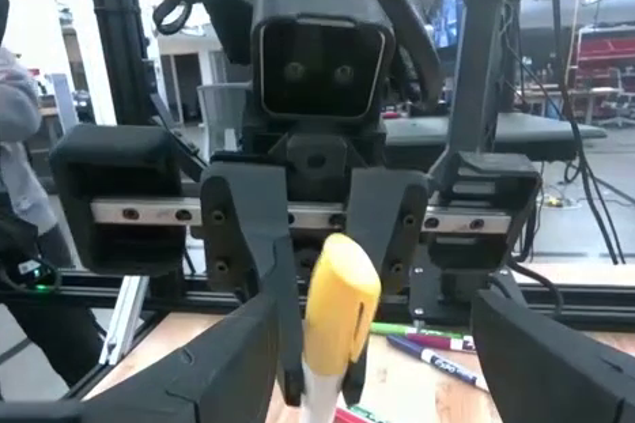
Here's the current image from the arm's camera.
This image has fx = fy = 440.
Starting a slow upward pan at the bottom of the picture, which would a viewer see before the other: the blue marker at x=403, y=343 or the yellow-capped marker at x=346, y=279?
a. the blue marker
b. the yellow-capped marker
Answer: a. the blue marker
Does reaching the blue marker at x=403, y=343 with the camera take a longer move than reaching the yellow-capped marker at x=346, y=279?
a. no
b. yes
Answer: b. yes
